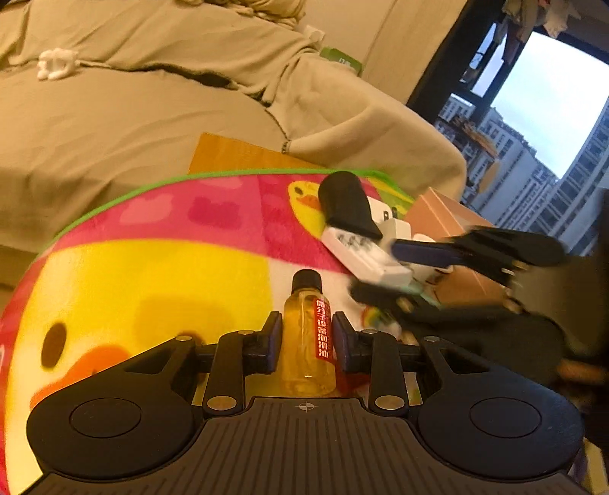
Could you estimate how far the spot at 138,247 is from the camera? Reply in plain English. The depth is 17.1 cm.
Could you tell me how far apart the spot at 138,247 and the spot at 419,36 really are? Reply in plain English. Roughly 88.7 cm.
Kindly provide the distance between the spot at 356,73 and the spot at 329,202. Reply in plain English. Estimated: 79.9 cm.
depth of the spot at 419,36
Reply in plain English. Looks like 60.9 cm.
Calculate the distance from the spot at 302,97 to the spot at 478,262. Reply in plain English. My estimate is 58.8 cm.
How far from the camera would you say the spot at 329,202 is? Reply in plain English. That's 25.6 cm.
